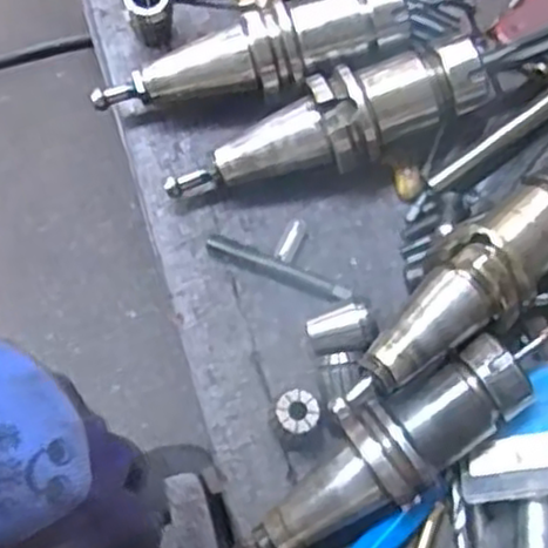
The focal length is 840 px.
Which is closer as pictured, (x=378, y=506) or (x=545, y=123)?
(x=378, y=506)

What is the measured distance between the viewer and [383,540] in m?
0.462

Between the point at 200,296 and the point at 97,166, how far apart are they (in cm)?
92.3

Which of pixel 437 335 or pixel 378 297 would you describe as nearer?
pixel 437 335

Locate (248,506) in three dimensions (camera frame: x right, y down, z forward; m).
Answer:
(-0.015, 0.135, 0.483)

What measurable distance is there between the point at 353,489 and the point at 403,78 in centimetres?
24.0

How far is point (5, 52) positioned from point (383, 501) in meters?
1.183

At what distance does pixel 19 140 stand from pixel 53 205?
0.395 feet

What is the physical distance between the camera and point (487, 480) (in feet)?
1.498

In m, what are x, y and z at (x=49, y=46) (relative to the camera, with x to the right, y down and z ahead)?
(-0.362, -0.368, 1.402)

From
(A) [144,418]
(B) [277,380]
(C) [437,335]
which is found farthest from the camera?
(A) [144,418]

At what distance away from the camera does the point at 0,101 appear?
140.5cm

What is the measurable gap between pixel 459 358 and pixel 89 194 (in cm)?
102.6

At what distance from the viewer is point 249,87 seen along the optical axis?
1.710 feet

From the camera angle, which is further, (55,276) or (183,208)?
(55,276)

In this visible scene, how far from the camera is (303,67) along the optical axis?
1.686 ft

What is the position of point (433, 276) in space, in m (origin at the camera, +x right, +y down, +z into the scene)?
(0.086, 0.001, 0.452)

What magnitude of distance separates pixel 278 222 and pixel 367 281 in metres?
0.067

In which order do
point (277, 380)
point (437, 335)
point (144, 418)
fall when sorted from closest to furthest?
point (437, 335) → point (277, 380) → point (144, 418)

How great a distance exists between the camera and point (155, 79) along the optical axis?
0.518 m

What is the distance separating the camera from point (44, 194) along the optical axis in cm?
138.6

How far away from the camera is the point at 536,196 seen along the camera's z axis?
471 millimetres

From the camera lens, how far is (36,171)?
138.8 cm
